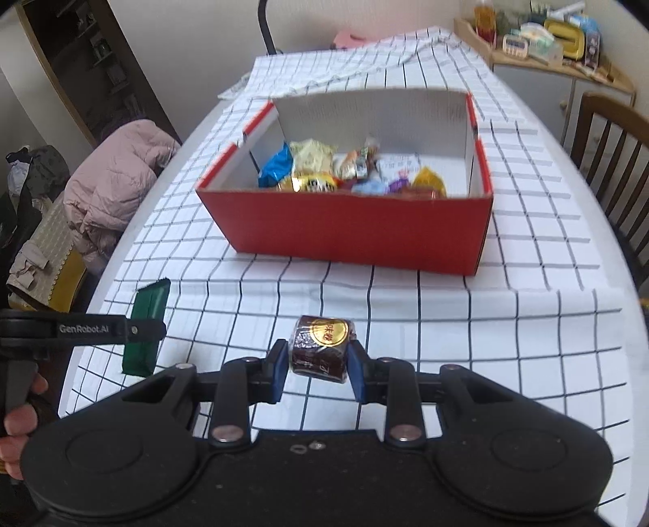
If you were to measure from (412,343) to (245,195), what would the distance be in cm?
20.3

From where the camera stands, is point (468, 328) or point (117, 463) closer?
point (117, 463)

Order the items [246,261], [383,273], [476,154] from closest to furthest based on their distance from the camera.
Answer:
[476,154]
[383,273]
[246,261]

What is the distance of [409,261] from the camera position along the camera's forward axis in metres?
0.284

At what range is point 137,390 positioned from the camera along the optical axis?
0.230 feet

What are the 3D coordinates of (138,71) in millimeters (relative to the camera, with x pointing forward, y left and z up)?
(1846, 1591, 1810)

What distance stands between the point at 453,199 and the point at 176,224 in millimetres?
414

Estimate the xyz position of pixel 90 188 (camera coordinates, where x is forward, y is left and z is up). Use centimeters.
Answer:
(85.9, 85.7, 32.9)

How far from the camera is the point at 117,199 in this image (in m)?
0.849

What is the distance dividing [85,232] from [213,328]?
1022 millimetres

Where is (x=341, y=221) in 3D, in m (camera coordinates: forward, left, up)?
(0.258, -0.019, 0.048)

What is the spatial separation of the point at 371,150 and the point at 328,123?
76mm

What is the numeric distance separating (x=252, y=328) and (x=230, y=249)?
0.127 m

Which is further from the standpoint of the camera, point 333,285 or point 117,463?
point 333,285

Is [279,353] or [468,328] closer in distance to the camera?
[279,353]

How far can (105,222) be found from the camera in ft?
2.856

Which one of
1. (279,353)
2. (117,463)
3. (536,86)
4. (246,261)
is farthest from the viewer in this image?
(536,86)

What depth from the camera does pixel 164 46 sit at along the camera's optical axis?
83.7cm

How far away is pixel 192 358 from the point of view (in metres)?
0.301

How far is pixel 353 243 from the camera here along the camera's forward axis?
11.20 inches

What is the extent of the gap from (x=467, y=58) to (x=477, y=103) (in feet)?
0.919

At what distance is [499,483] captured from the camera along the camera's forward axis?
37 mm

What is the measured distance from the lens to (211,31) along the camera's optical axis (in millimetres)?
803
